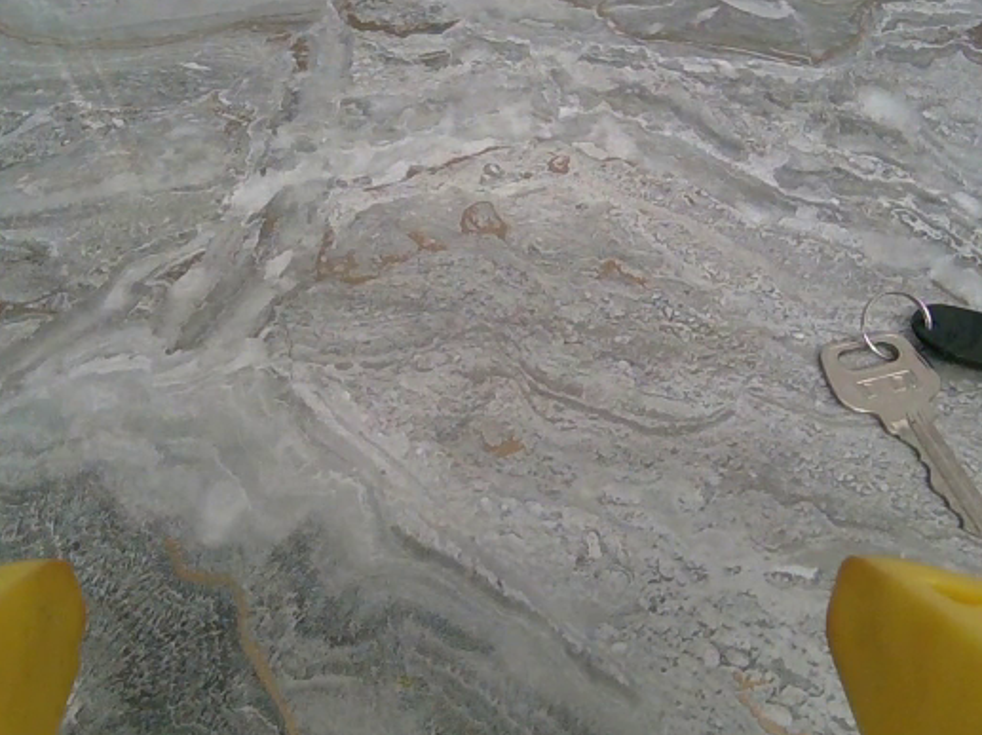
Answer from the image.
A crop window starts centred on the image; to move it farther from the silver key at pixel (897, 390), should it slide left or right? left
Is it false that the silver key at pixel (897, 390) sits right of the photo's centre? no
